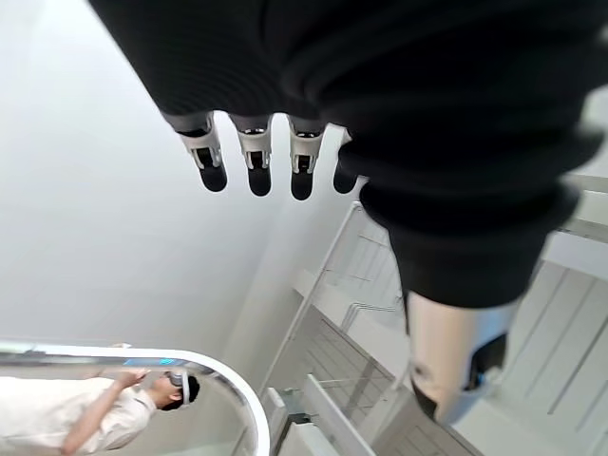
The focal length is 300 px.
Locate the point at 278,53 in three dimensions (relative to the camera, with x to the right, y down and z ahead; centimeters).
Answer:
(-0.6, -3.5, 5.5)

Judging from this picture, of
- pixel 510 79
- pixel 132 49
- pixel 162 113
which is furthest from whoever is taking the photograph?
pixel 162 113

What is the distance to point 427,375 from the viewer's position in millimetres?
80

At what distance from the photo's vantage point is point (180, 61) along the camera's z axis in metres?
0.063

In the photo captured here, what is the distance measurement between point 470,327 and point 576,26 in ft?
0.186

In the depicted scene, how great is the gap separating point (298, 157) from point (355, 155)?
112 mm

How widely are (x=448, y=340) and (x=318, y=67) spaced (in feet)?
0.218

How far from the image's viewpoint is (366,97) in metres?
0.051

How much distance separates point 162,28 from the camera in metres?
0.055

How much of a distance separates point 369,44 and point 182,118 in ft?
0.225

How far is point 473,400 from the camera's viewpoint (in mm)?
80

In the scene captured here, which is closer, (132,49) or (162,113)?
(132,49)

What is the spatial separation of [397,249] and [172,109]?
0.234 feet

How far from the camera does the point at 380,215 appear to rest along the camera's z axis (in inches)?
2.62

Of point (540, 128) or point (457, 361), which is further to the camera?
point (457, 361)

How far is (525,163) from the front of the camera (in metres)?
0.047

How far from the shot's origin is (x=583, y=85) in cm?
4.1

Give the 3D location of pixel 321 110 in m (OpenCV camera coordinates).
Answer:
(0.002, -0.028, 0.061)

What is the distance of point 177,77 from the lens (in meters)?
0.068

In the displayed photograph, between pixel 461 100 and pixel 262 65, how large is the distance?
41 mm

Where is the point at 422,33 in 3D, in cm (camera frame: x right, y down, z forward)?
(1.6, -3.0, 4.3)

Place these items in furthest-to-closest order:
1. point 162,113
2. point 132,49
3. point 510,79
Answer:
point 162,113 > point 132,49 > point 510,79

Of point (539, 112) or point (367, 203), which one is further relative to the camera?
point (367, 203)
